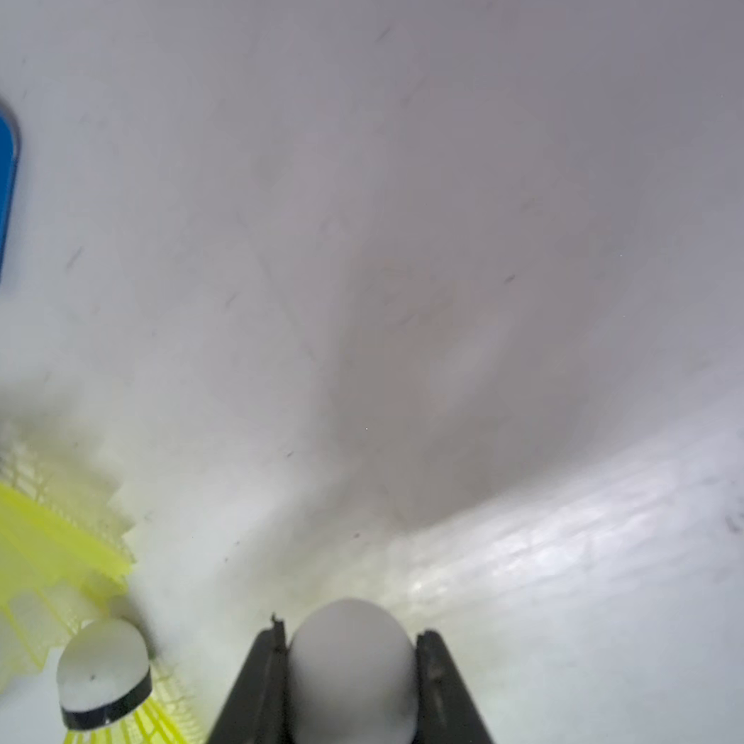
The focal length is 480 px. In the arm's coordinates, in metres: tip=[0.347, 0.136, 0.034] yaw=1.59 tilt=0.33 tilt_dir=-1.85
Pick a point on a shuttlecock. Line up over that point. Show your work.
Shuttlecock: at (351, 698)
Spot straight below the gripper: (381, 553)
Error right in the picture ≈ 0.006 m (measured in the arm's xy plane; from this camera angle, the point appears left of the landing spot)
Error up in the picture ≈ 0.012 m (measured in the arm's xy plane; from this camera angle, the point appears below the landing spot)
Picture right, in the arm's axes = (cos(yaw), sin(yaw)) = (cos(1.59), sin(1.59)) = (-0.019, 1.000)
Picture up, in the arm's axes = (-sin(yaw), cos(yaw)) = (-1.000, -0.019)
Move = error right × picture right + error up × picture up = 0.006 × (-0.019, 1.000) + 0.012 × (-1.000, -0.019) = (-0.012, 0.006) m
New position = tip + move = (0.347, 0.136) + (-0.012, 0.006) = (0.335, 0.142) m
Distance to move = √((-0.012)² + 0.006²) = 0.013 m
Already lined up (within 0.02 m)? 0.013 < 0.02, so yes
